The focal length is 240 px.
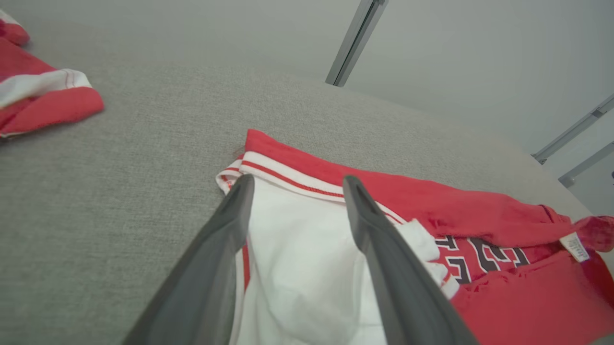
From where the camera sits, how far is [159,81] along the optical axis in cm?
23.5

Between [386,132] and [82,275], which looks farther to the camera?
[386,132]

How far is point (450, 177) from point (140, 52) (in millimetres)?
405

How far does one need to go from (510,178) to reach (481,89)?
55.4 cm

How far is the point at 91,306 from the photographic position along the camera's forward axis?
0.108m

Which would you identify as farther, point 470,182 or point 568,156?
point 568,156

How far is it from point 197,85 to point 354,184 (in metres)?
0.228

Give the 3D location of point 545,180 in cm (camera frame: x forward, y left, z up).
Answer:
(43.2, -45.5, -2.8)

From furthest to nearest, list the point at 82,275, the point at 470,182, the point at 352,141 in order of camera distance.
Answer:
the point at 470,182 → the point at 352,141 → the point at 82,275

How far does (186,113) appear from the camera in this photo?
0.214m

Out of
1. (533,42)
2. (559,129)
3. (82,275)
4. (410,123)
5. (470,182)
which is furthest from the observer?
(559,129)

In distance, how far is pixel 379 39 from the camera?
24.53 inches

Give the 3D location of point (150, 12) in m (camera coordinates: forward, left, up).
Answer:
(0.511, 0.355, 0.348)

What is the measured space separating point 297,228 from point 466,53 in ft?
2.598

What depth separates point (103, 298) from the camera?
112 millimetres

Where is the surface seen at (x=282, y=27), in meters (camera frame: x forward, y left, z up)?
(0.570, 0.061, 0.341)

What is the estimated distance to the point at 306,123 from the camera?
26.6 cm

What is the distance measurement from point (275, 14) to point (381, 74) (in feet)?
1.123

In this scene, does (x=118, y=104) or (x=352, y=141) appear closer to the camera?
(x=118, y=104)

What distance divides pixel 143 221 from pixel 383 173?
0.202 m

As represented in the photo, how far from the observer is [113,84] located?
21.0cm

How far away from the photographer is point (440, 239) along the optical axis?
0.671ft

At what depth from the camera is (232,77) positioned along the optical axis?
0.292 m
